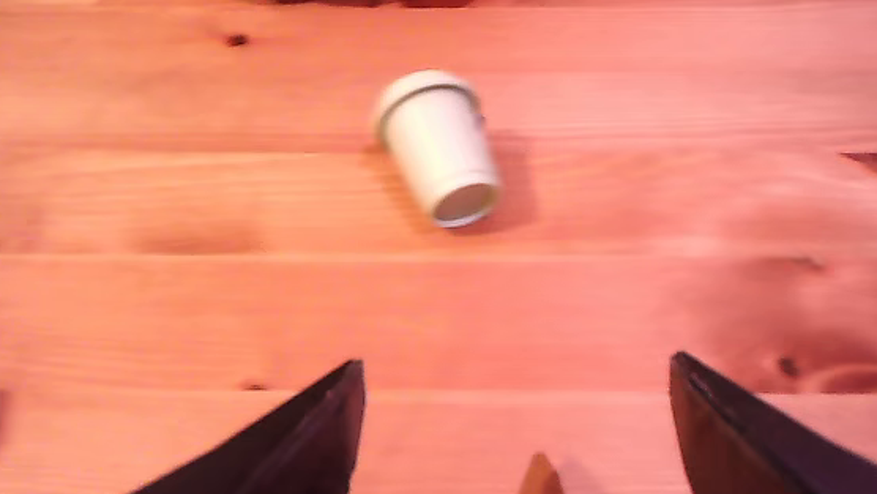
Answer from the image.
<question>Any idea how wide the small off-white coffee capsule is? (in m) Leave out the unit.</question>
<answer>0.029</answer>
<question>What's the real length of the small off-white coffee capsule, longest dimension? (in m) Leave out the unit.</question>
<answer>0.050</answer>
